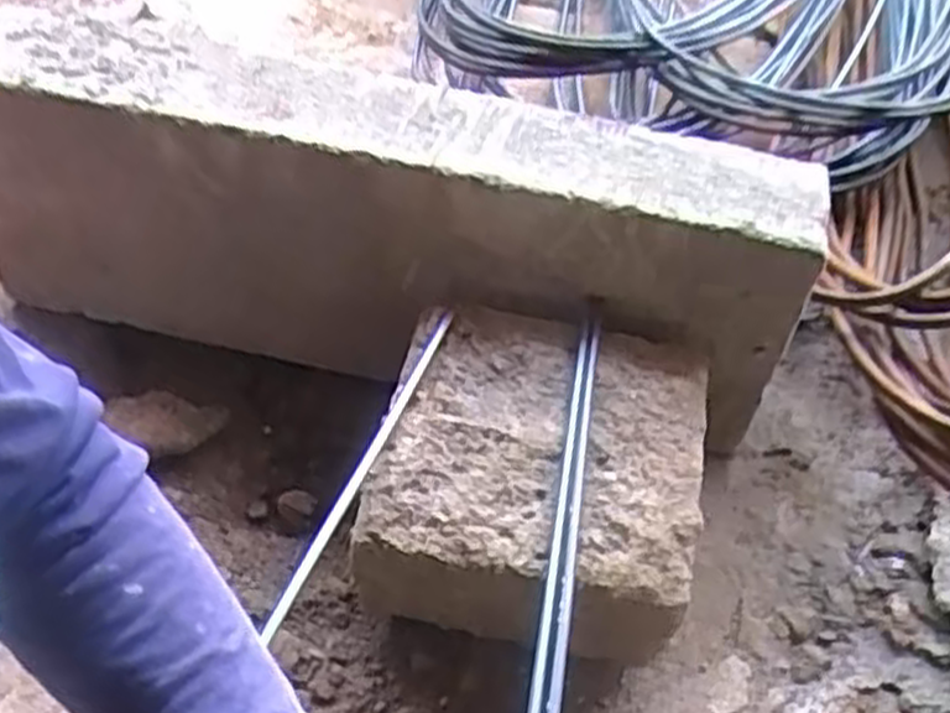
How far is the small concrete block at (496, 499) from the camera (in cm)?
64.0
